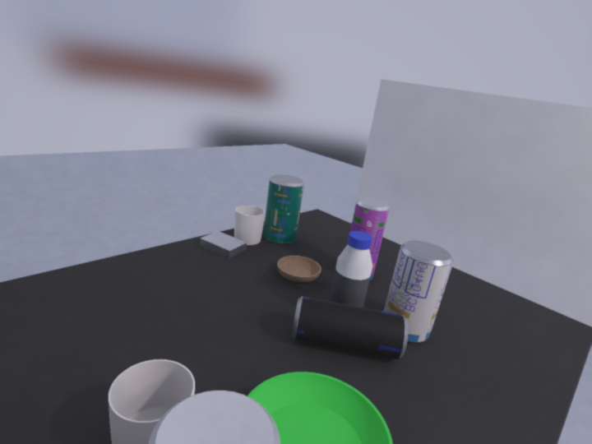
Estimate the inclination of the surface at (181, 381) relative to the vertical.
0 deg
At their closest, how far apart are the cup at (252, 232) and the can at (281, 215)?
0.5 centimetres
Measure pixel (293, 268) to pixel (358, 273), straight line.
18.2 centimetres
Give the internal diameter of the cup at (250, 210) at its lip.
5.1 centimetres
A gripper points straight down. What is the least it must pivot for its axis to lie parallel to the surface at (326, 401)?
48 deg
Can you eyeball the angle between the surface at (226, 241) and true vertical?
90 deg
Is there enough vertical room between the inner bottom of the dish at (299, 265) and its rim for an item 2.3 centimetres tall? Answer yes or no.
No
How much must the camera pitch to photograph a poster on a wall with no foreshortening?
21 deg
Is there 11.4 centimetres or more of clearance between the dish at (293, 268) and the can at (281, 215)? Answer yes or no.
No
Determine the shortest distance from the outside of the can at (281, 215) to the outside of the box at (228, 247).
5.9 centimetres
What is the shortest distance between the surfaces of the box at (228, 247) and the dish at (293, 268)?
8.0 centimetres
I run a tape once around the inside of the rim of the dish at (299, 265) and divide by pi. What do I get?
6.8 centimetres
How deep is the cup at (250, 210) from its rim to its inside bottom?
5.3 centimetres
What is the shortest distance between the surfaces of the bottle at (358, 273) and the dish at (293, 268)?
6.4 centimetres
